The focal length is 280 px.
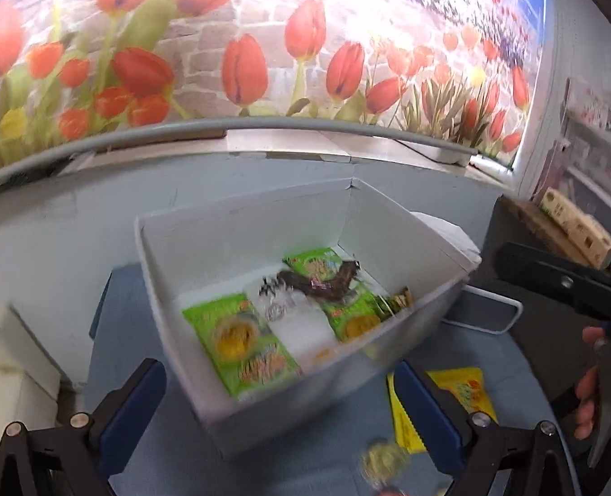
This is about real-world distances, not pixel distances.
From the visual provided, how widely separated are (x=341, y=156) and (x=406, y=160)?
0.515ft

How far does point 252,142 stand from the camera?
1.390 ft

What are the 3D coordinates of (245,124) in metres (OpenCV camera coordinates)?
(-0.077, -0.167, 0.338)

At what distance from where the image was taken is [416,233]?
314mm

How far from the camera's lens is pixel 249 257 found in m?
0.344

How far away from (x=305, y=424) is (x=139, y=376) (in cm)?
18.8

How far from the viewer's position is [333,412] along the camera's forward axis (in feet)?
0.747

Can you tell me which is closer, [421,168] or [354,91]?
[354,91]

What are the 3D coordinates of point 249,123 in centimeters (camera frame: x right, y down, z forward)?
(-7.1, -16.9, 34.1)

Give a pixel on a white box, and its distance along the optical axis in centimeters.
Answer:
(215, 392), 21.8 centimeters

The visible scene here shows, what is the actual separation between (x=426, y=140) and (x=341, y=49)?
0.243m

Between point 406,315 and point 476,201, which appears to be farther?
point 476,201

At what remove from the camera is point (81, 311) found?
43.9cm

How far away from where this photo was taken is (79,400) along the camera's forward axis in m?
0.583

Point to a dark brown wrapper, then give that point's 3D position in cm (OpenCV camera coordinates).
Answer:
(319, 282), at (1.6, 4.0, 32.7)

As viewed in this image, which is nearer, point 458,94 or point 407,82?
point 407,82

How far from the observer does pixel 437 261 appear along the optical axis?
0.294 meters

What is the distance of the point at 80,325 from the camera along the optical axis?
459 mm

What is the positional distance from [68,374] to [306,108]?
931mm

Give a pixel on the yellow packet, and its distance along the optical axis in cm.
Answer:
(467, 388), 24.1 cm

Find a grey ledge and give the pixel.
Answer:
(287, 144)
